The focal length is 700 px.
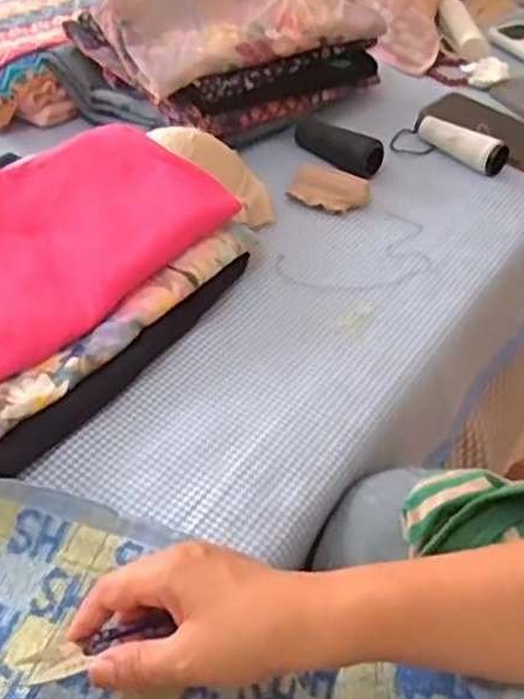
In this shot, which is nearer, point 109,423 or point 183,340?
point 109,423

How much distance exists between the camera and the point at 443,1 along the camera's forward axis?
1005mm

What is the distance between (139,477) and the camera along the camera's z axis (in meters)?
0.478

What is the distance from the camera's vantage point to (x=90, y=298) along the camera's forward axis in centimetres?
54.4

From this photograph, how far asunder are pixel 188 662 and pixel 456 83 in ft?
2.642

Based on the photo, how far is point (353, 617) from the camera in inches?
13.00

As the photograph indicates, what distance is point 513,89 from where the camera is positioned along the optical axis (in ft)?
2.910

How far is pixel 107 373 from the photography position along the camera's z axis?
52.7cm

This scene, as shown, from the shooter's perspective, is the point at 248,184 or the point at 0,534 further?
the point at 248,184

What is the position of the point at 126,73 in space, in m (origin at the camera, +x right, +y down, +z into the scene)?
(-0.143, -0.295, 0.746)

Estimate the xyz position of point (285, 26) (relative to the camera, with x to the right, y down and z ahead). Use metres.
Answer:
(0.027, -0.358, 0.761)

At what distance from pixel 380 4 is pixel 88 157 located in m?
0.537

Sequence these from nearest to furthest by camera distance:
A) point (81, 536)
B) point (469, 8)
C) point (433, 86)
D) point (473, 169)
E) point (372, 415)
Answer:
point (81, 536)
point (372, 415)
point (473, 169)
point (433, 86)
point (469, 8)

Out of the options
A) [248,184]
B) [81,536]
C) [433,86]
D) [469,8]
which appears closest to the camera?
[81,536]

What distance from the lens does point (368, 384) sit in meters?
0.554

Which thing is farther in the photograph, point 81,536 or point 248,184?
point 248,184

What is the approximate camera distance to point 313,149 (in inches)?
30.73

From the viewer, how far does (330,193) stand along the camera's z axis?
703 mm

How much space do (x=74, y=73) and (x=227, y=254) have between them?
34.3 centimetres

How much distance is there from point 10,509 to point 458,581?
0.273 m

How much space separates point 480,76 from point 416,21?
0.407 ft

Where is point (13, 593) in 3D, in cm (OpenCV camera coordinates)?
(-14.0, 13.8, 41.9)

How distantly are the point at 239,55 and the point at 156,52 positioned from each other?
0.086 meters
